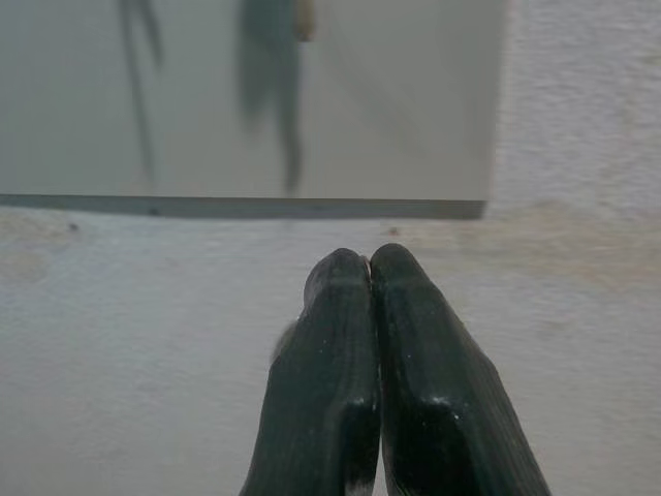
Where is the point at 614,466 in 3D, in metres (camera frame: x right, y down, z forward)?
(0.133, 0.106, 0.197)

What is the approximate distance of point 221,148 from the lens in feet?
0.556

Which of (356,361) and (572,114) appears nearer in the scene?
(356,361)

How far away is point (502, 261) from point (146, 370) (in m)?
0.203

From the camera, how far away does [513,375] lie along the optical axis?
188 millimetres

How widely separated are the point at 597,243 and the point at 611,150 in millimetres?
35

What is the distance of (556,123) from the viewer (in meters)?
0.139

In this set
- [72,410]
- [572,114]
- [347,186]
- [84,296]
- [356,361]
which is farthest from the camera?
[72,410]

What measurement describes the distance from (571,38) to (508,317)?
0.345ft

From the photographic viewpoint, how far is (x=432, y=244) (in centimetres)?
16.8

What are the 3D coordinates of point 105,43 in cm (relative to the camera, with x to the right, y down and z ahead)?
(-8.7, -7.6, 16.1)

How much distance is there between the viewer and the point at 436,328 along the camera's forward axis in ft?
0.219

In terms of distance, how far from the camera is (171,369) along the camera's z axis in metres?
0.237

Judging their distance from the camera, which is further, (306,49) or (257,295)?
(257,295)

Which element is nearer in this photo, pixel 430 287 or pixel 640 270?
pixel 430 287

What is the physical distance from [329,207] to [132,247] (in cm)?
10.4

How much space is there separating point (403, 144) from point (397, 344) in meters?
0.101

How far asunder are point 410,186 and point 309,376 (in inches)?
4.38

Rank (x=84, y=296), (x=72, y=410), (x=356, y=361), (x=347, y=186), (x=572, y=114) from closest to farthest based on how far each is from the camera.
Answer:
1. (x=356, y=361)
2. (x=572, y=114)
3. (x=347, y=186)
4. (x=84, y=296)
5. (x=72, y=410)

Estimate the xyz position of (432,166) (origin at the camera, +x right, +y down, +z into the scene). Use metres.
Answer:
(0.037, -0.027, 0.154)

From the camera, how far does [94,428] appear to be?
0.281 metres

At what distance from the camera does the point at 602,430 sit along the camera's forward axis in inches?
7.46

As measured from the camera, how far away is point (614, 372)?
0.176 m
